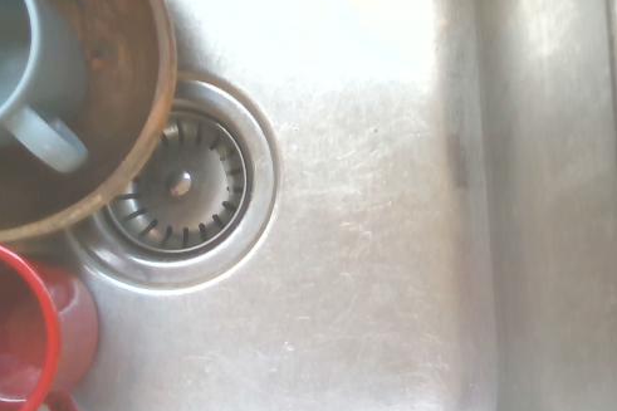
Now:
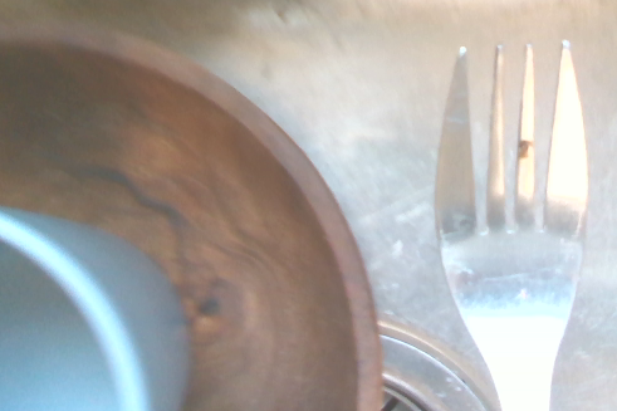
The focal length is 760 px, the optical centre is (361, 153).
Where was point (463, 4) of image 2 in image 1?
out of view
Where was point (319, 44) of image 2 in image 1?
out of view
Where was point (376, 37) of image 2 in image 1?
out of view
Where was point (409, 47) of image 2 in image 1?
out of view
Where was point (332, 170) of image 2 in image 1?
out of view
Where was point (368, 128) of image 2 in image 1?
out of view
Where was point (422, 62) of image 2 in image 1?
out of view
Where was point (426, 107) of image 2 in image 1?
out of view
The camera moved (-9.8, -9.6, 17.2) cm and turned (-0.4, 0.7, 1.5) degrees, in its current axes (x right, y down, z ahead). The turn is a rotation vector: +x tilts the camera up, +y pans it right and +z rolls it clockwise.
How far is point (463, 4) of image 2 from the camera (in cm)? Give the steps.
Match in image 1: out of view, so can't triangulate
Depth by eye ≈ 23.4 cm
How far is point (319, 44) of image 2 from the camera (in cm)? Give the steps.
Match in image 1: out of view, so can't triangulate
Depth by eye ≈ 23.4 cm
